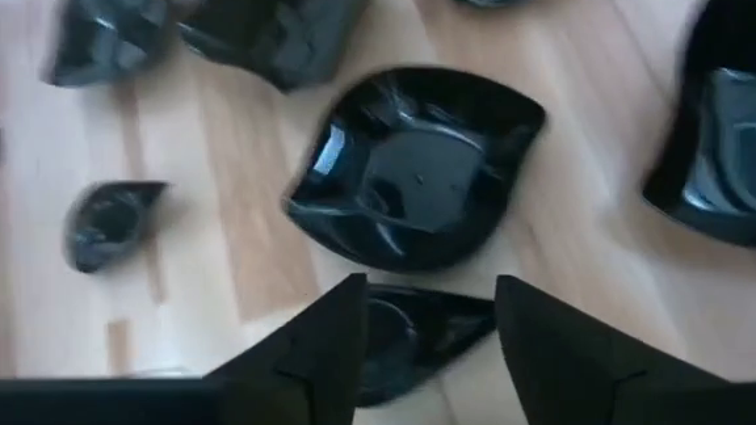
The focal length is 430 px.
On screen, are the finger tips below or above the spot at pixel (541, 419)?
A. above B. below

A

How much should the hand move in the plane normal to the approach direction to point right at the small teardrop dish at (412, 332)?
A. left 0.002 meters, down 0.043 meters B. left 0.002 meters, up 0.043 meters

A

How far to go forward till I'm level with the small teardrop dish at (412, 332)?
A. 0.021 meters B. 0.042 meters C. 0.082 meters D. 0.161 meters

B

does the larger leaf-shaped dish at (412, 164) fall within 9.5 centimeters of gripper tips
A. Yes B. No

A

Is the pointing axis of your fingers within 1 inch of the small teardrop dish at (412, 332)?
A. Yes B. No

B

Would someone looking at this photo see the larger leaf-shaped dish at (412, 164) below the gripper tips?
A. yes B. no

B

